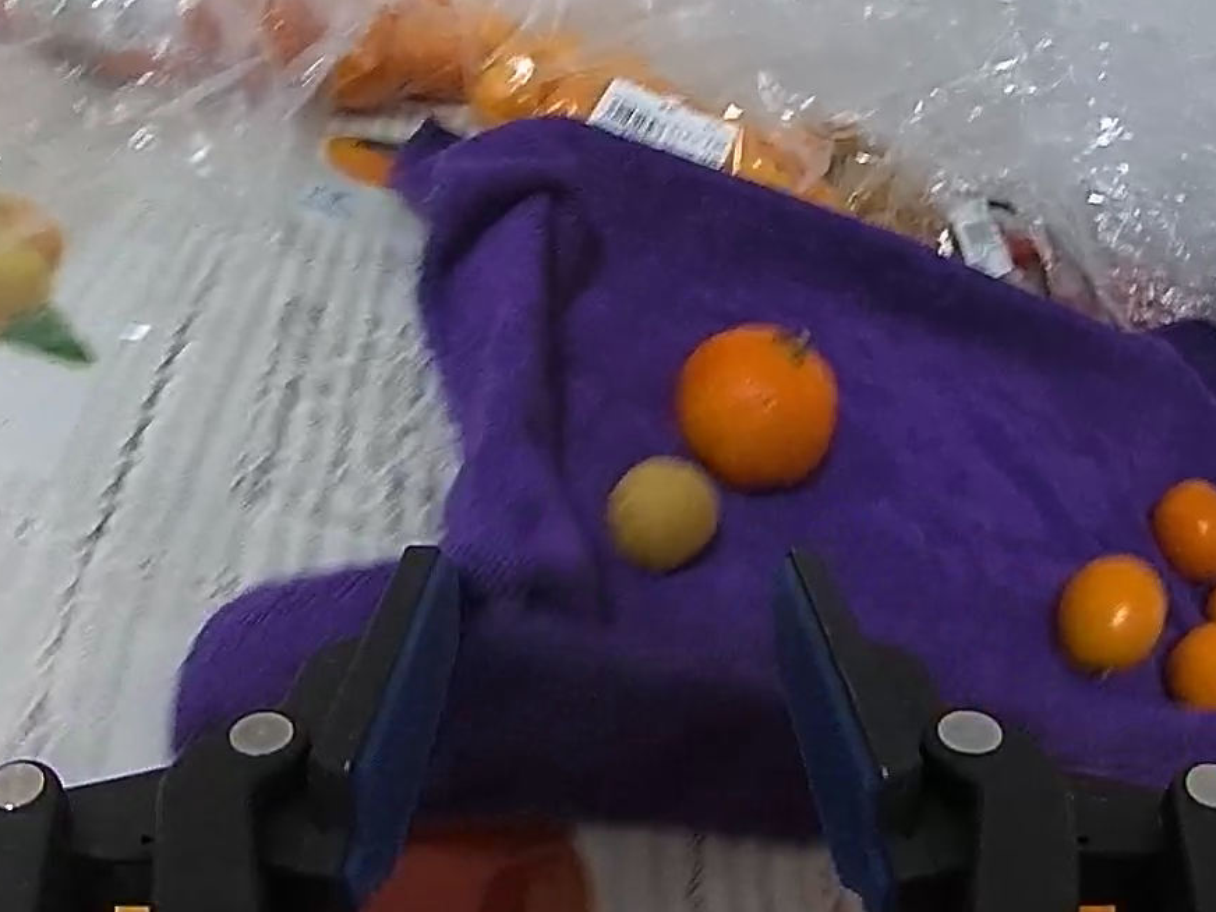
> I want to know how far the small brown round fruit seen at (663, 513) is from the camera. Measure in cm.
18.4 cm
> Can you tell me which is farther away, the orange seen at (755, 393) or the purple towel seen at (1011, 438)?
the purple towel
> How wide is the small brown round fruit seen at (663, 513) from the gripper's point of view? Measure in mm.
26 mm
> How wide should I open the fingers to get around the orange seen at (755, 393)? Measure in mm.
42 mm
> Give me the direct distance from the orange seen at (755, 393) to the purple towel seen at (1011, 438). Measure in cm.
14.7 cm
